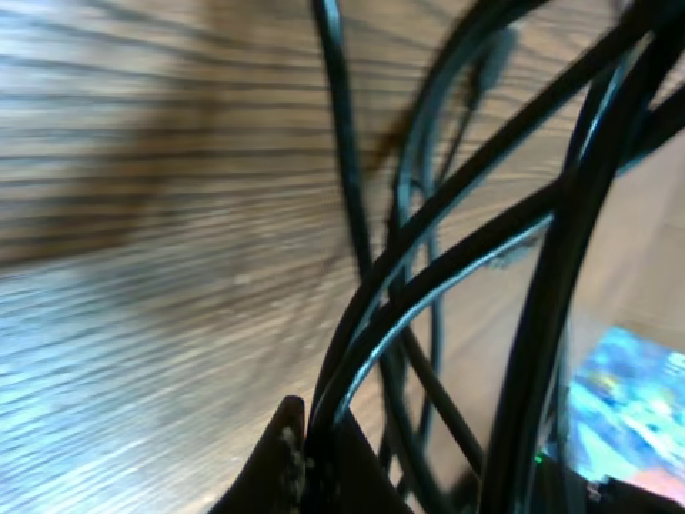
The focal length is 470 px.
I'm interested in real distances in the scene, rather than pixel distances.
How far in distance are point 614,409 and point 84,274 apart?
1060mm

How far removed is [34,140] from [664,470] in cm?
113.5

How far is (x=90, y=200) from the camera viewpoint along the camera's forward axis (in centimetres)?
9.2

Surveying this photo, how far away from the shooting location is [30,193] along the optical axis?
8.4 centimetres

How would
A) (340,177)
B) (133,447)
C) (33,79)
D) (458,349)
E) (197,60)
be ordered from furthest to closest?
(458,349), (340,177), (133,447), (197,60), (33,79)

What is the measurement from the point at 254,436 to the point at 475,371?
0.701 ft

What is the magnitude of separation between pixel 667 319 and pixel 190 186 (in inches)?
36.45

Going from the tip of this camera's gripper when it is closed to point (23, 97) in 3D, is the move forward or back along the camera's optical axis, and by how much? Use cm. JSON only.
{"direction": "back", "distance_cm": 1.8}

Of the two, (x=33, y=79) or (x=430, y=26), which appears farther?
(x=430, y=26)

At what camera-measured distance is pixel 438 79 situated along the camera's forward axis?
166 mm

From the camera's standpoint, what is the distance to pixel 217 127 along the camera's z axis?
109 millimetres

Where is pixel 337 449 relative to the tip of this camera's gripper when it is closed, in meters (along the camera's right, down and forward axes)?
(0.004, -0.005, -0.024)

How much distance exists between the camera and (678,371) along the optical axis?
85.1 cm

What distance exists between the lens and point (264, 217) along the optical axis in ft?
0.429

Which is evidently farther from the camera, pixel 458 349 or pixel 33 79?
pixel 458 349

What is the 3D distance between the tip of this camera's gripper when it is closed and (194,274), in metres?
0.051

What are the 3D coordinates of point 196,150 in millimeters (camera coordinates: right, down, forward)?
(-34, -25, 106)

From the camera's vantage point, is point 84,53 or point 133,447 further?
point 133,447

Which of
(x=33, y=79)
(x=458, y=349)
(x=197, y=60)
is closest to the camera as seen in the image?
(x=33, y=79)

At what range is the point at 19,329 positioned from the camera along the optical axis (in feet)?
0.298

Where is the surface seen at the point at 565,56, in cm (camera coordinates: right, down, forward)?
(11.8, -10.6, 24.8)

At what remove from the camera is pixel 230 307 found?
13.3cm

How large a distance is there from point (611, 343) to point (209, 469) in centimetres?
94.2

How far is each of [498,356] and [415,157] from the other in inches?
9.69

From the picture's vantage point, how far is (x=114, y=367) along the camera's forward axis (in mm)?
111

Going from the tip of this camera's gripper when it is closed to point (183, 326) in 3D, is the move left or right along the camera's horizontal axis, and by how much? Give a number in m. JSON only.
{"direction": "left", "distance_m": 0.038}

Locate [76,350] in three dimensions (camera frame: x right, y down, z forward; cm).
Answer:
(-6.0, 2.1, 10.2)
